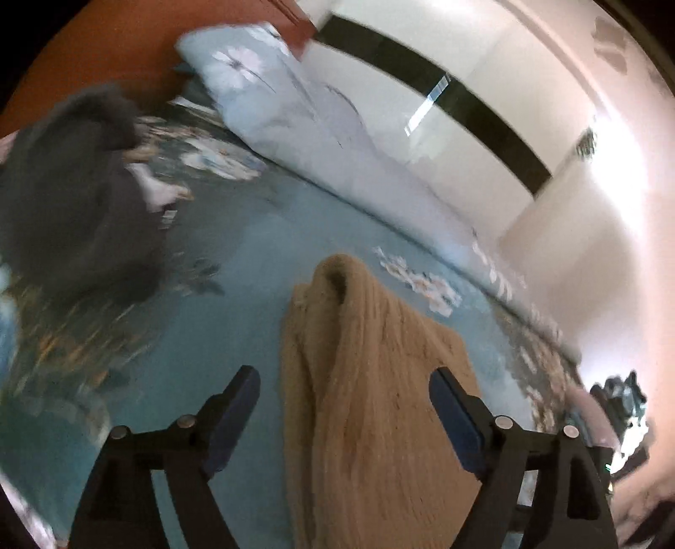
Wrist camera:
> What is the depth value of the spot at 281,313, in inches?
around 10.4 in
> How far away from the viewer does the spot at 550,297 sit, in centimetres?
around 215.9 cm
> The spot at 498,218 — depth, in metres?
around 1.804 m
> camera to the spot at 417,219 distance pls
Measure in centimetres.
around 64.9 cm
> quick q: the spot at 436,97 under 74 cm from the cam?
no
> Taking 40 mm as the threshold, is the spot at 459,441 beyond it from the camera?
yes
